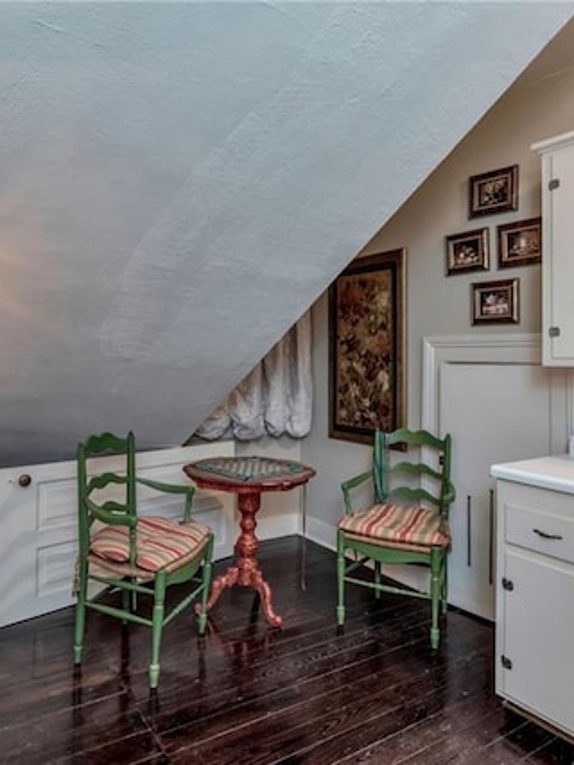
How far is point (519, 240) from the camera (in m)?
2.639
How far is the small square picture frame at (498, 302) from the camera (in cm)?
276.0
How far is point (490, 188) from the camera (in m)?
2.766
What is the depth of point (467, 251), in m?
2.893
